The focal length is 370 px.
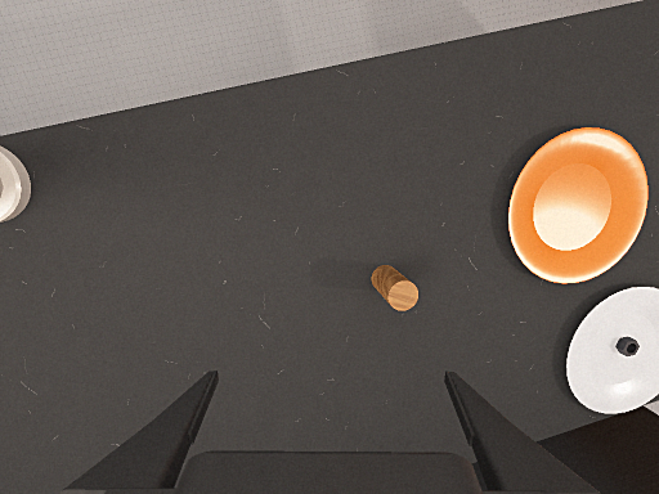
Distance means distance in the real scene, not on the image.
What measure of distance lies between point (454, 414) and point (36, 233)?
0.615m

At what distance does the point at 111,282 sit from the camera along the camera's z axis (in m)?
0.447

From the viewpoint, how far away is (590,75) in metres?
0.488

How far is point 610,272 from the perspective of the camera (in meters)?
0.556

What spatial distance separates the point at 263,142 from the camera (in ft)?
1.447

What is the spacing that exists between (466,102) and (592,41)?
0.617 feet

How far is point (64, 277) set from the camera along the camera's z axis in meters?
0.437

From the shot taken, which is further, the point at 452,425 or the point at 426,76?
the point at 452,425

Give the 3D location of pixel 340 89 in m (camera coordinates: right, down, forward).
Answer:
(0.013, -0.190, 0.443)

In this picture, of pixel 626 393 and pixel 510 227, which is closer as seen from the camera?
pixel 510 227

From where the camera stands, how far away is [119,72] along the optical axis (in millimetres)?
1072

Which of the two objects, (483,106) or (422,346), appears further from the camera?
(422,346)

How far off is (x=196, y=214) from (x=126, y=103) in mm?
872

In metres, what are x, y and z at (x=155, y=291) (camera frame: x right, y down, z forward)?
(-0.218, 0.055, 0.457)

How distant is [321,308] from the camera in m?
0.496

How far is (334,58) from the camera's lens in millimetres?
1154

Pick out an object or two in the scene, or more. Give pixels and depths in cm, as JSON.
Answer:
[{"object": "plate", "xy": [578, 205], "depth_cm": 52.0}, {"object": "cylinder", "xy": [394, 287], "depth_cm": 42.6}, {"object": "nut", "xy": [627, 346], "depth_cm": 56.8}]

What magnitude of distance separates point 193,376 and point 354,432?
0.248m
